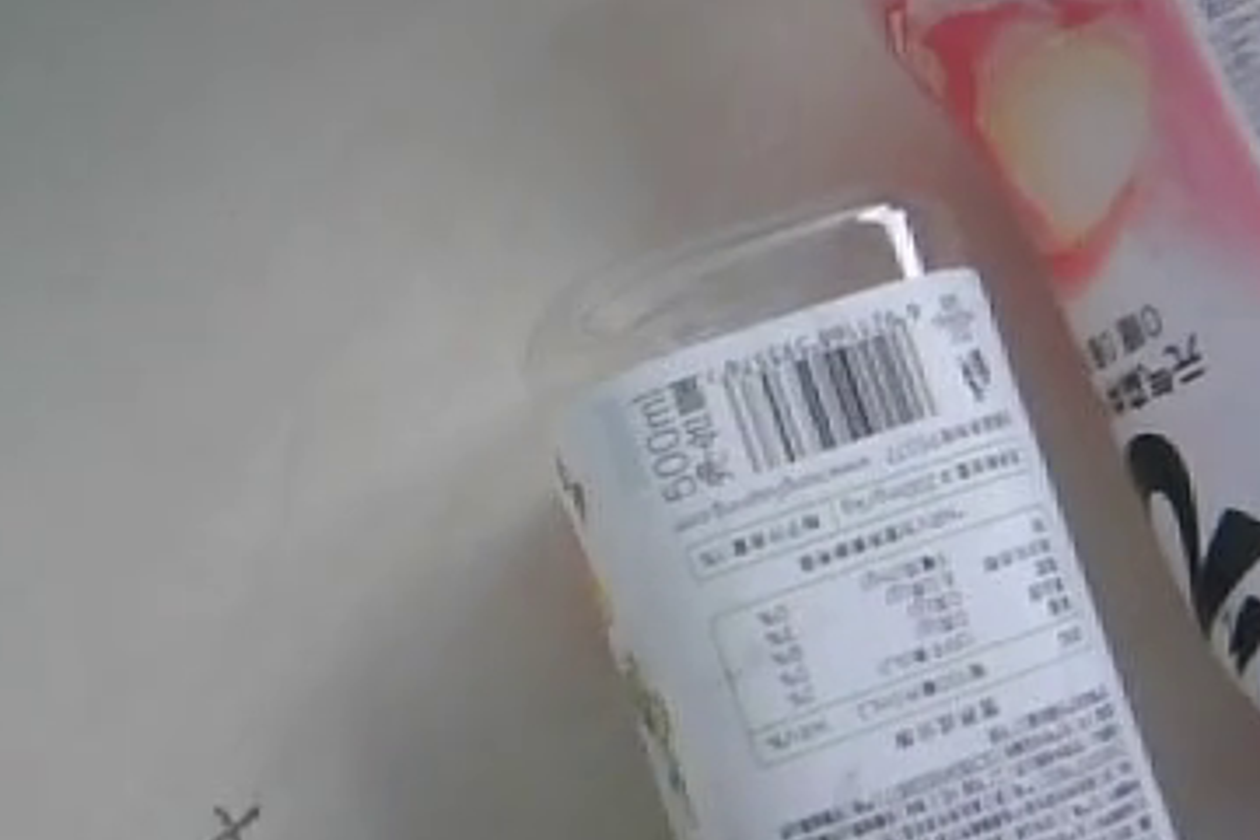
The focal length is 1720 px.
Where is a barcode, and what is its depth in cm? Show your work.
Location: (831, 397)
Edges: (735, 423), (923, 367)
Size in the image = √((923 − 735)² + (423 − 367)²) = 196 px
Physical size ≈ 2.5 cm
Depth = focal length × physical size / size in the image = 1720 × 2.5 / 196 = 21.9 cm
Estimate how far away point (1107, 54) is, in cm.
23.3
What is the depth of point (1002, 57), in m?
0.241
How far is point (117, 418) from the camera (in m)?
0.262
